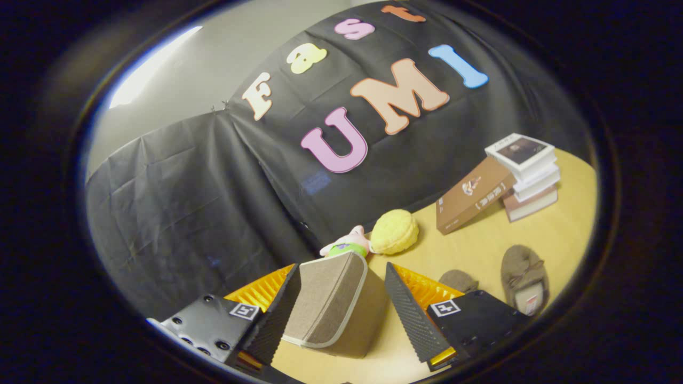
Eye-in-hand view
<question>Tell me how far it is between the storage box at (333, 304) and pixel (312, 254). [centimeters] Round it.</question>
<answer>74 centimeters</answer>
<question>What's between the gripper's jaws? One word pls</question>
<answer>Box</answer>
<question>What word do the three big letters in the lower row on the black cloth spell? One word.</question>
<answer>UMI</answer>
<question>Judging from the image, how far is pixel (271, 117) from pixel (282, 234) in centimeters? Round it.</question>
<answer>76 centimeters</answer>
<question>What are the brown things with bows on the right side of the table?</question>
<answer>They look like a pair of brown shoes.</answer>
